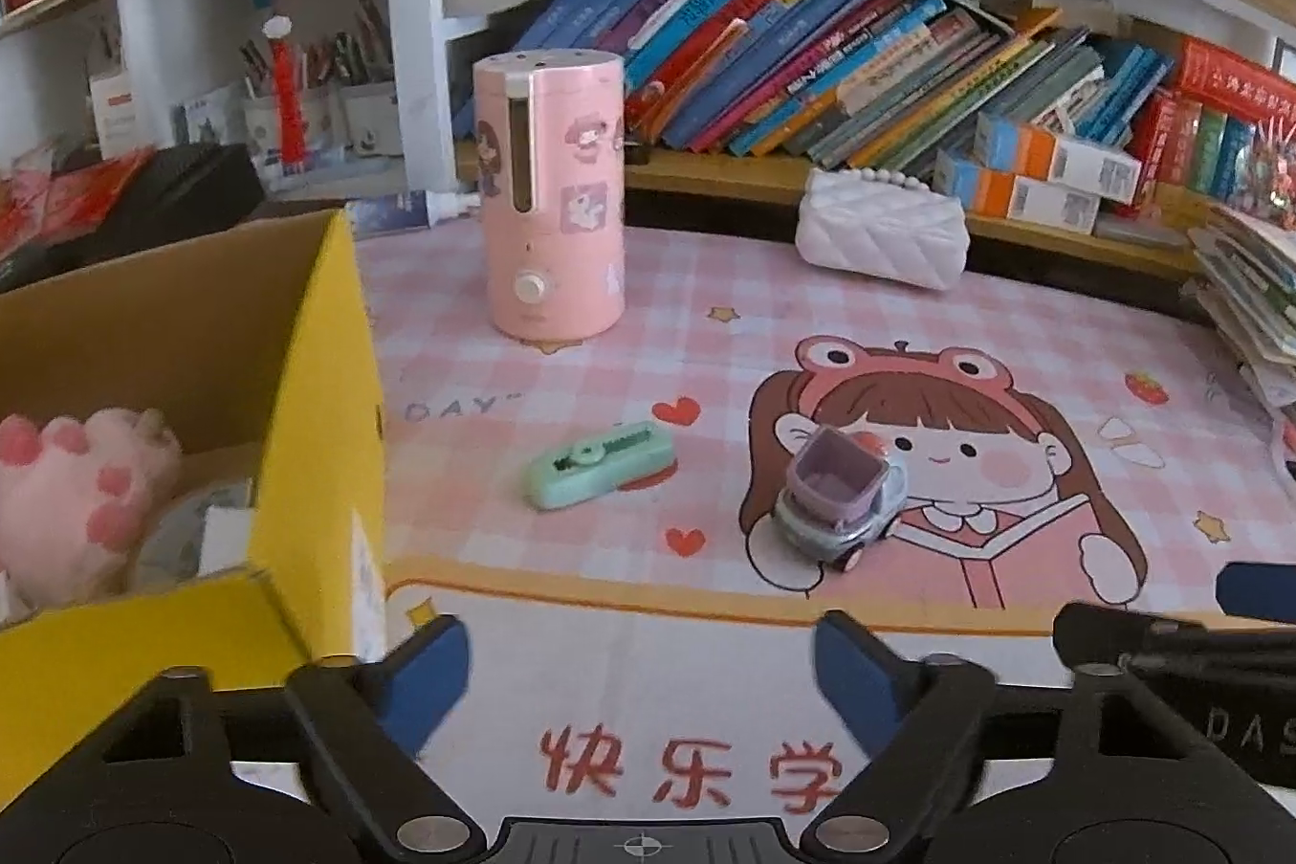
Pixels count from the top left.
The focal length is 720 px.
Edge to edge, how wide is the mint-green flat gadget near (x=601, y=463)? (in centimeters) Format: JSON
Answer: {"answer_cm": 2.6}
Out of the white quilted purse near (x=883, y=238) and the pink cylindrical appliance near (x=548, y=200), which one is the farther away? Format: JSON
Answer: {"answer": "white quilted purse"}
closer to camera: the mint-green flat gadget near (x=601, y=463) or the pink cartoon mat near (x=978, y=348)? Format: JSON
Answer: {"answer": "mint-green flat gadget"}
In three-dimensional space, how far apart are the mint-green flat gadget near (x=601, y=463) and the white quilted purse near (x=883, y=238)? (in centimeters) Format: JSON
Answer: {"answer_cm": 28.2}
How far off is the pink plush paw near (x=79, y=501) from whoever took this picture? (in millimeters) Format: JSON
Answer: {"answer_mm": 213}
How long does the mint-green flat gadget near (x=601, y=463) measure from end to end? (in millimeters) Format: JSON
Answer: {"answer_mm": 72}
